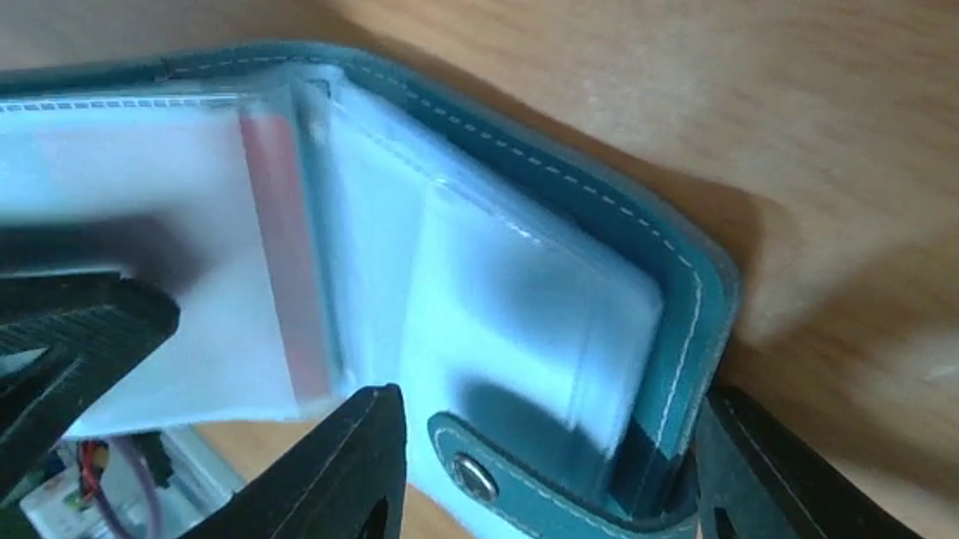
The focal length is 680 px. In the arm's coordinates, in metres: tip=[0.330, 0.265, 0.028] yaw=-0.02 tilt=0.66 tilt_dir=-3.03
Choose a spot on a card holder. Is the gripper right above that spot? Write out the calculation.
Card holder: pixel (613, 526)
Going straight down, the gripper lands at: (567, 403)
Offset right in the picture ~ 0.010 m
Offset up in the picture ~ -0.017 m
Picture right, in the arm's axes = (cos(yaw), sin(yaw)) = (cos(-0.02), sin(-0.02)) = (1.000, -0.020)
Picture up, in the arm's axes = (-sin(yaw), cos(yaw)) = (0.020, 1.000)
Move = offset right * picture right + offset up * picture up = 0.010 * (1.000, -0.020) + (-0.017) * (0.020, 1.000) = (0.010, -0.017) m
Target = tip + move = (0.330, 0.265) + (0.010, -0.017) = (0.340, 0.248) m
Distance to move = sqrt(0.010**2 + (-0.017)**2) = 0.01972 m
Lined up (within 0.02 m)? 0.01972 < 0.02, so yes
